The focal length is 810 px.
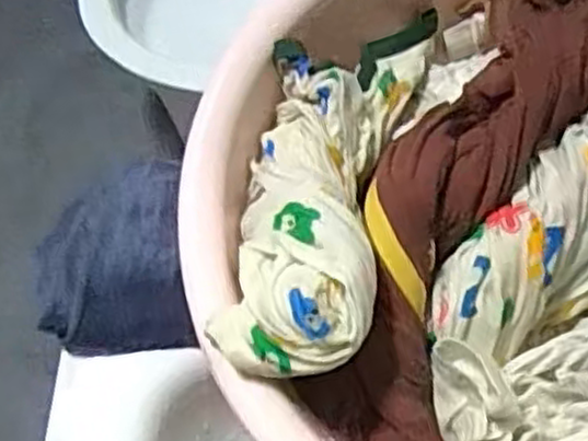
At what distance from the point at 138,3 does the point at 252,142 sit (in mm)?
864

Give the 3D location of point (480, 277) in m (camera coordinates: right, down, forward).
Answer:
(0.097, 0.029, 0.419)

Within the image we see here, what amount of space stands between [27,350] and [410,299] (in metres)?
1.124

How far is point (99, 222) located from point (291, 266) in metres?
0.228

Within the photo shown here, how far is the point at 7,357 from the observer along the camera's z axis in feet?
4.649

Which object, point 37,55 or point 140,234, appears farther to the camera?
point 37,55

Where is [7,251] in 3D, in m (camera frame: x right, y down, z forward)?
(-0.508, 0.054, 1.478)

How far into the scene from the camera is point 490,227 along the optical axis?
0.429m

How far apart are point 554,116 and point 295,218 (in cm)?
16.8

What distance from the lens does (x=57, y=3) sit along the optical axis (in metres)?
1.614

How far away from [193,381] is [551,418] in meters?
0.241

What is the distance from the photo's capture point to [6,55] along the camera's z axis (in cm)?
159.7

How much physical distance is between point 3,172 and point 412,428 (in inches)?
51.40

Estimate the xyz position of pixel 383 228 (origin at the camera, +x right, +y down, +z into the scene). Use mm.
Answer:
(48, 4, 432)

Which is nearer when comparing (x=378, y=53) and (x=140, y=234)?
(x=378, y=53)

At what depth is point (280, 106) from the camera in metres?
0.462

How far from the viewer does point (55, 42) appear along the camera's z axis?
1.593 meters

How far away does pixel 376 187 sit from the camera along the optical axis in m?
0.437

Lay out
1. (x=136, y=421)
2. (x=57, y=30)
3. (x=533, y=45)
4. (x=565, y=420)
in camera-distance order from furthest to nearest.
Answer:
(x=57, y=30) → (x=136, y=421) → (x=533, y=45) → (x=565, y=420)

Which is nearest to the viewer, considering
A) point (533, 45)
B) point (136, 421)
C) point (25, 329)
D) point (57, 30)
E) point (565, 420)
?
point (565, 420)

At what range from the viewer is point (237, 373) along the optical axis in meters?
0.389

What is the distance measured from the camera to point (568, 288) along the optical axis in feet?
1.470

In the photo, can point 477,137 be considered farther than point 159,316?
No
